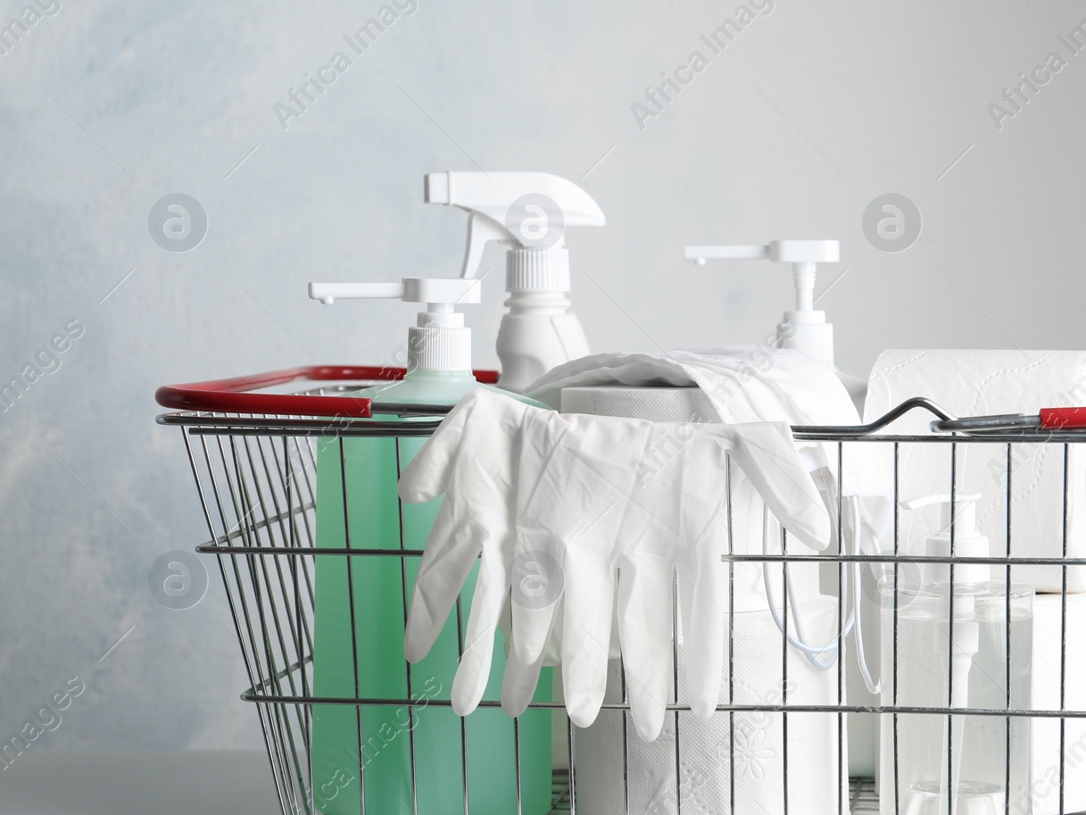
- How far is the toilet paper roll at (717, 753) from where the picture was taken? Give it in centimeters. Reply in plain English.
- 65.5 centimetres or so.
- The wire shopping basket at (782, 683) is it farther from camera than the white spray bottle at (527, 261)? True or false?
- False.
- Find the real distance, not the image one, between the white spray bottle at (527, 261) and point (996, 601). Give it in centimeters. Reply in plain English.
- That's roughly 24.8 centimetres.
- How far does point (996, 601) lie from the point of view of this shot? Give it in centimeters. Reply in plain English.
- 66.9 centimetres or so.
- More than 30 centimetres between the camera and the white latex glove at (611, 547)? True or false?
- True.
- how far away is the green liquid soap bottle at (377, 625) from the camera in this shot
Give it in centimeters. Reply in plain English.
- Looks like 67.9 centimetres.
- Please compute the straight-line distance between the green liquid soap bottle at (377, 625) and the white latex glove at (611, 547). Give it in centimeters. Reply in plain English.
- About 11.6 centimetres.
